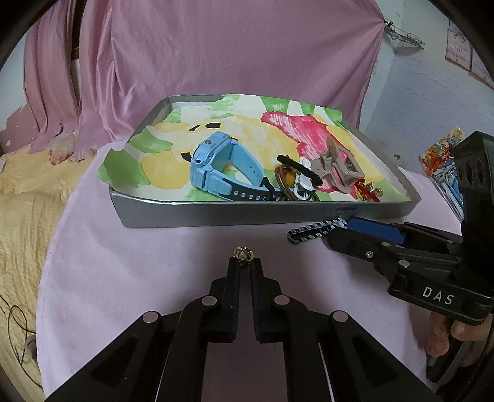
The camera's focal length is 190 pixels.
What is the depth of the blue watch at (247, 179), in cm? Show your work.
Actual size: about 7.9 cm
Opposite edges: (194, 152), (285, 198)
Apparent size = sqrt((285 - 194)^2 + (198 - 152)^2) = 102 px
Distance from the camera = focal length * actual size / apparent size = 190 * 7.9 / 102 = 14.7 cm
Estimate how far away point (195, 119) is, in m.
0.26
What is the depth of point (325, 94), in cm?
79.4
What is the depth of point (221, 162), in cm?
16.6
